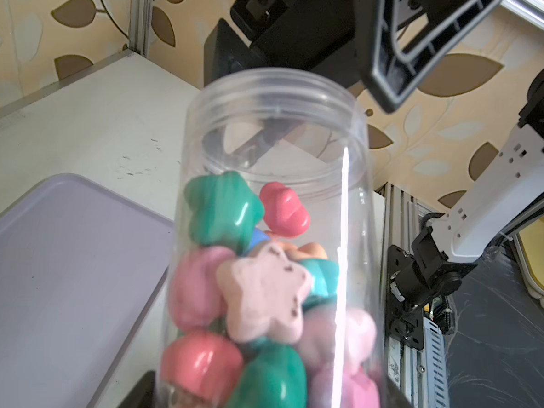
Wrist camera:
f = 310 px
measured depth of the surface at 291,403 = 7cm.
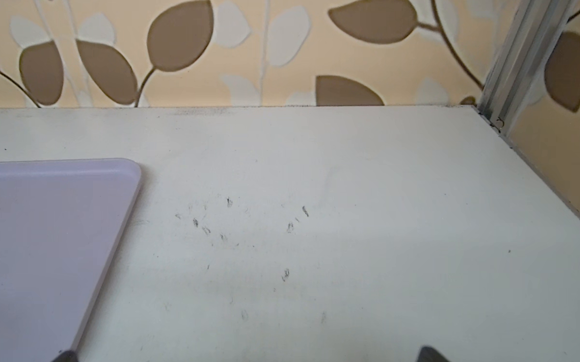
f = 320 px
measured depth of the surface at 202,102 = 48cm.
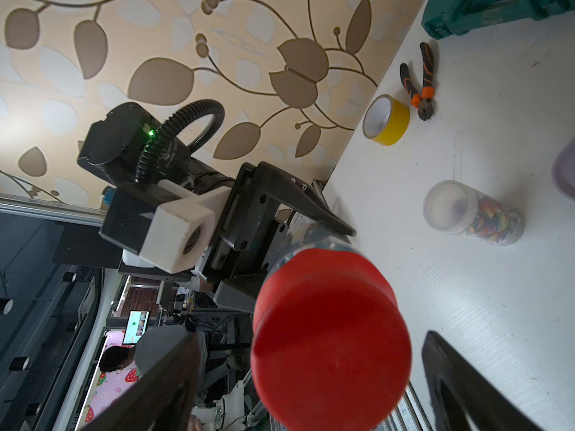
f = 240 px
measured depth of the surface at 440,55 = 43cm.
